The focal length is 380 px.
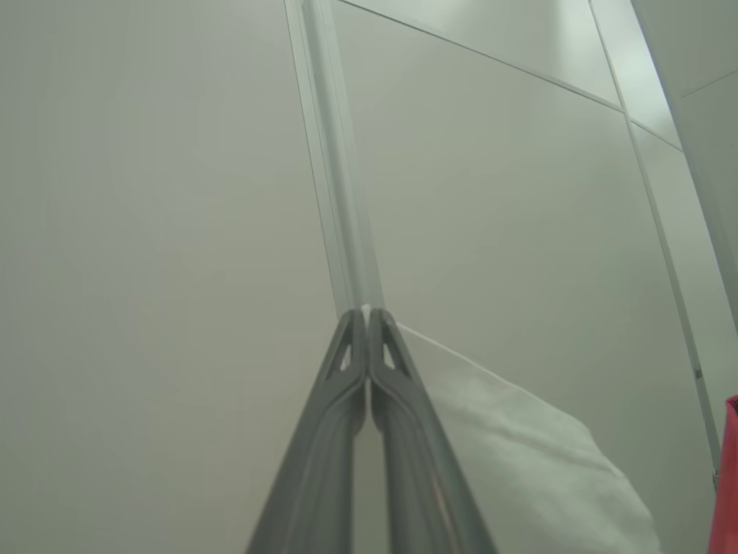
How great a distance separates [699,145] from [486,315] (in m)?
0.86

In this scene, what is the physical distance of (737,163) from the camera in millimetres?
863

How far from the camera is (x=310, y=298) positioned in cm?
39.6

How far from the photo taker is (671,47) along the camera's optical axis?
3.147ft

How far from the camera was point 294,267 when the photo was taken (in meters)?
0.39

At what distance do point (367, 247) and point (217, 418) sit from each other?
0.24 meters

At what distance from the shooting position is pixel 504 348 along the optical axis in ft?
1.76

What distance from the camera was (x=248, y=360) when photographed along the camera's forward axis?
349 millimetres

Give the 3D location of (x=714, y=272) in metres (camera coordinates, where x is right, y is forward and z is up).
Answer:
(0.861, 0.902, 0.012)

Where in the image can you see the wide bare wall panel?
(72,231)

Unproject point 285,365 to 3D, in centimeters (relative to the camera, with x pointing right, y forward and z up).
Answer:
(-8.3, 36.8, -8.8)

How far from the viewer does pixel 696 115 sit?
0.92m

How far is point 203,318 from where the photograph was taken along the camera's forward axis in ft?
1.10

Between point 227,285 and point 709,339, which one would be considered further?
point 709,339

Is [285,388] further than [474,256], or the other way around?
[474,256]

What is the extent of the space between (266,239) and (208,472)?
0.716 ft

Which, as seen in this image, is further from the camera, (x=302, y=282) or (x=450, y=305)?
(x=450, y=305)

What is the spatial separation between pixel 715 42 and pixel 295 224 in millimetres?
1166
